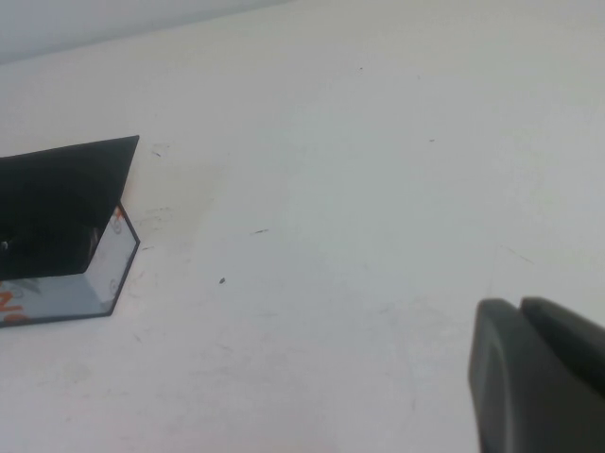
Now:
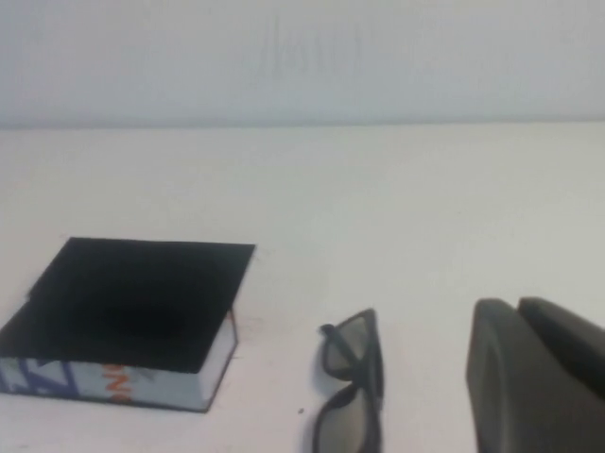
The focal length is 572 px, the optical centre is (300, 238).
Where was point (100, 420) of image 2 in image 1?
out of view
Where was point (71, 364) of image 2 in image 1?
out of view
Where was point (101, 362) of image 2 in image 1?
out of view
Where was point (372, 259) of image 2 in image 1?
[277, 132]
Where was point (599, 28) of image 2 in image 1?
out of view
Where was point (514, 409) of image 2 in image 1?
on the gripper
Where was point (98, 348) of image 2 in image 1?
out of view
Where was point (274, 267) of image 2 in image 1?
[174, 161]
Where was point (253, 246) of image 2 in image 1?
[138, 137]
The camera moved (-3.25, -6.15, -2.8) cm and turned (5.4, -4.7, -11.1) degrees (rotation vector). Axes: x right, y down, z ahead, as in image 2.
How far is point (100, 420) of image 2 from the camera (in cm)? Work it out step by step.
In image 1: out of view, so can't triangulate
Depth ≈ 39.7 cm
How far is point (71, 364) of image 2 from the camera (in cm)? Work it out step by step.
In image 1: out of view, so can't triangulate
Depth ≈ 39.8 cm
